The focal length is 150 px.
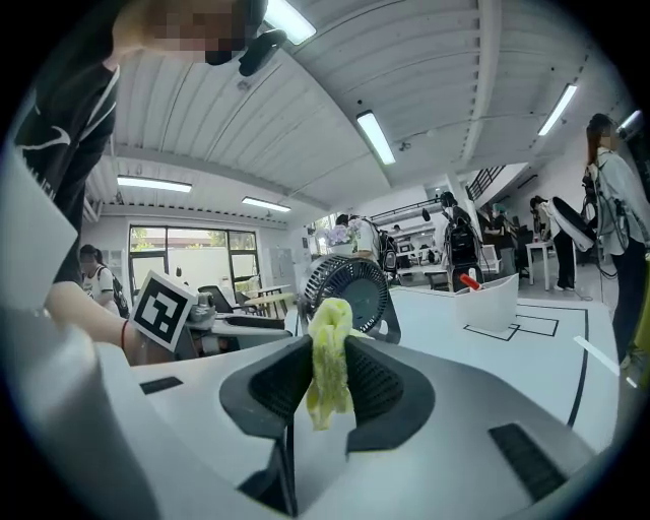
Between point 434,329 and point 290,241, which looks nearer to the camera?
point 434,329

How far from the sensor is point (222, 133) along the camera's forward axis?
1.424 metres

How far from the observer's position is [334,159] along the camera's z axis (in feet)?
8.092

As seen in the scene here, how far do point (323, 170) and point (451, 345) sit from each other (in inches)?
125.96

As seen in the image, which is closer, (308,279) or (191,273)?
(308,279)

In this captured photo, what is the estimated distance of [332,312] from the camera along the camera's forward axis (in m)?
0.105

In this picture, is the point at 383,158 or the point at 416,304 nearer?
the point at 416,304

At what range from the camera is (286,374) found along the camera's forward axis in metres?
0.073

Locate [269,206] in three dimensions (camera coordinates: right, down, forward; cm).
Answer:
(-126.5, -118.1, 308.0)

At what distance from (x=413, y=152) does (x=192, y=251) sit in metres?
5.503

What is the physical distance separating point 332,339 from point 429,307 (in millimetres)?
453

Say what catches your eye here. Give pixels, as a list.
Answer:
- bin [488, 300]

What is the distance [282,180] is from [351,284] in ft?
10.792

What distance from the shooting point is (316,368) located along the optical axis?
93 millimetres

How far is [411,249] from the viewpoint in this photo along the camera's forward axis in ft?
10.174

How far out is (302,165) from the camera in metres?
2.501

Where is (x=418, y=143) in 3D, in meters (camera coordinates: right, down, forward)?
(1.626, -2.118, 2.113)

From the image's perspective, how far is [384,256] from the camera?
1366 millimetres
